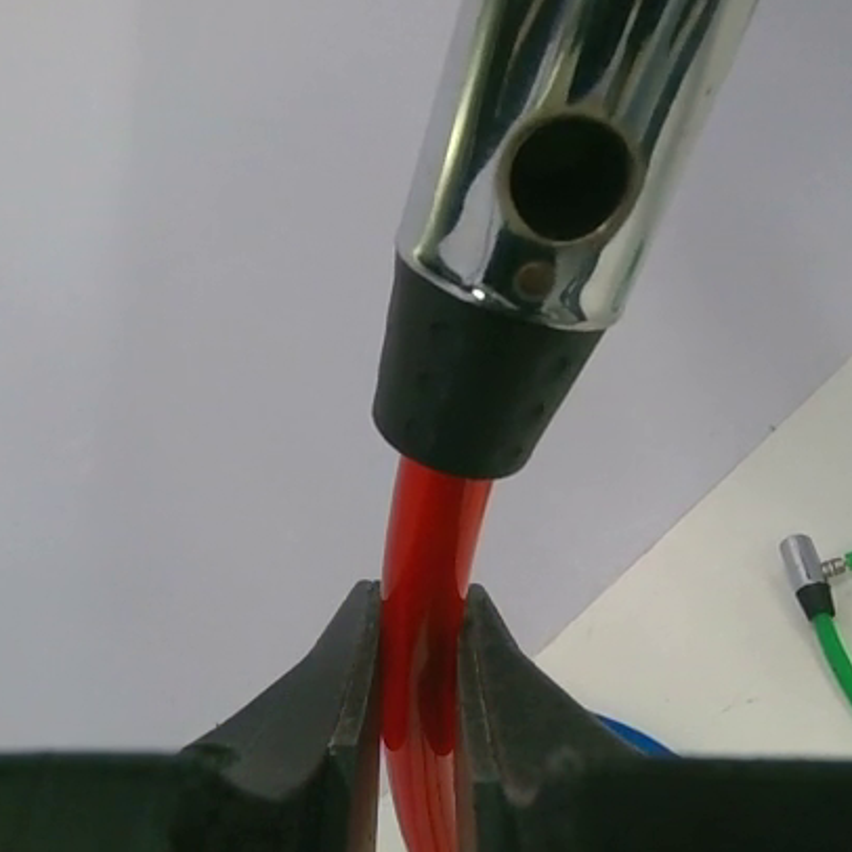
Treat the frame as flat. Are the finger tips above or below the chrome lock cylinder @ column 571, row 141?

below

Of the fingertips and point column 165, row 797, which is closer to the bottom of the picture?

point column 165, row 797

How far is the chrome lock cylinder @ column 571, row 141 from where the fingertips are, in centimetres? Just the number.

9.6

